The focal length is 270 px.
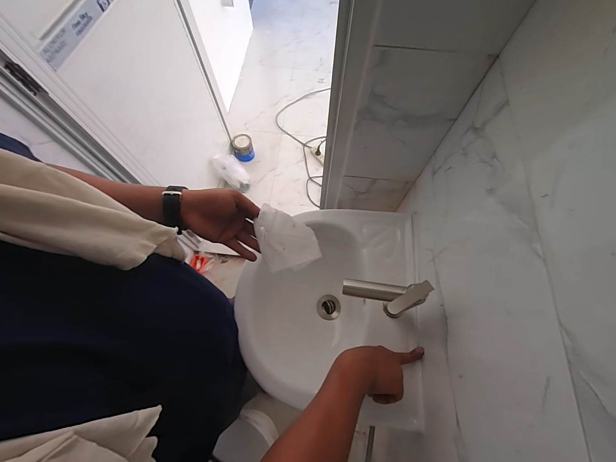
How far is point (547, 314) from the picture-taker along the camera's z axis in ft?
1.326

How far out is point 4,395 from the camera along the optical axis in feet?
0.471

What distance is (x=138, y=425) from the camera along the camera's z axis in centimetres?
20.8

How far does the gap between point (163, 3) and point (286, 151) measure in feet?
3.115

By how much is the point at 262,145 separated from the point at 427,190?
1516 mm

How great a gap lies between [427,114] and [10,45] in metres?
0.820

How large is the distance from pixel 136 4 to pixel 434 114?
50.68 inches

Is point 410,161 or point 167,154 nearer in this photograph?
point 410,161

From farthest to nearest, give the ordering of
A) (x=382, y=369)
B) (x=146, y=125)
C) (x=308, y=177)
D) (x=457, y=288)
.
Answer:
(x=308, y=177) → (x=146, y=125) → (x=457, y=288) → (x=382, y=369)

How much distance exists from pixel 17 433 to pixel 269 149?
1842 mm

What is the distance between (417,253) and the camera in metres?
0.614

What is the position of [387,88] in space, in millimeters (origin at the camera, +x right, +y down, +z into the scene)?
(122, -219, 418)

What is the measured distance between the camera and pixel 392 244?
1.933 feet

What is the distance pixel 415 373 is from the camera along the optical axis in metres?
0.495

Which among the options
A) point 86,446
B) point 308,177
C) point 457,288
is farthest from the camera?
point 308,177

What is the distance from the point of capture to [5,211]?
17.3cm

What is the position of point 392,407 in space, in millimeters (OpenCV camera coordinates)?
(148, 308, 476)

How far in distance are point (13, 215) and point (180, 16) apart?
4.311ft

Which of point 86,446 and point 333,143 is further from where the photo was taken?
point 333,143

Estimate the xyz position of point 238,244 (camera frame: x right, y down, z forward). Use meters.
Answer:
(-0.119, 0.024, 0.466)

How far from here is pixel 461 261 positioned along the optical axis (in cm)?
47.6

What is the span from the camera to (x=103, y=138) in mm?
757

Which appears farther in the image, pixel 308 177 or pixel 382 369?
pixel 308 177
